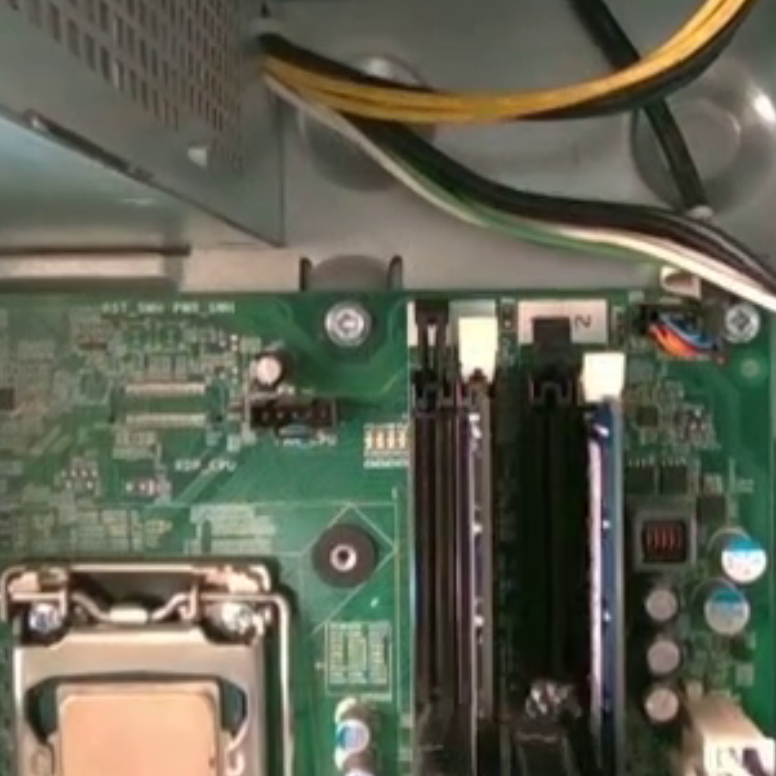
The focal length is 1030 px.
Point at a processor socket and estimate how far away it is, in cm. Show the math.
Position in the image: (140, 736)
Opposite edges: (16, 737), (291, 715)
Apparent size = √((291 - 16)² + (737 - 715)²) = 276 px
Physical size ≈ 5.0 cm
Distance from the camera = focal length · physical size / apparent size = 1030 · 5.0 / 276 = 18.7 cm
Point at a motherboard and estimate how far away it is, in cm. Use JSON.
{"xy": [150, 436], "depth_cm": 19.0}
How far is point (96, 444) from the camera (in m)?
0.190
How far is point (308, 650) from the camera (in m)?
0.190
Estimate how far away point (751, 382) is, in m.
0.189
